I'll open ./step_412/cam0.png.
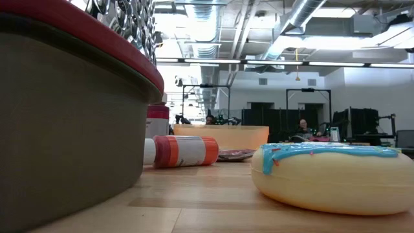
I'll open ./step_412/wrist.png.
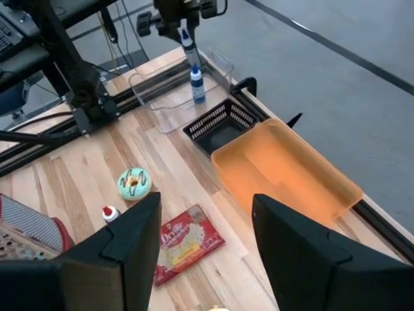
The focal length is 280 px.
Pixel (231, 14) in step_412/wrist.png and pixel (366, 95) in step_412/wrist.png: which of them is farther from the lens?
Pixel (231, 14) in step_412/wrist.png.
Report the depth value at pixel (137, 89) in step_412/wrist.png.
861 millimetres.
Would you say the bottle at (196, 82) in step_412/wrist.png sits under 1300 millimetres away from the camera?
Yes.
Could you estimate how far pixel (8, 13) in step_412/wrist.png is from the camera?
992 millimetres.
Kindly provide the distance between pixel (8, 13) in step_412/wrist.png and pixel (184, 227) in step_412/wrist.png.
1064 millimetres.
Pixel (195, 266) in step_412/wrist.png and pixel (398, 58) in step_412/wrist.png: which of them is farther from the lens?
Pixel (398, 58) in step_412/wrist.png.
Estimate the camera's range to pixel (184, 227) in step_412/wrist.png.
586 millimetres.
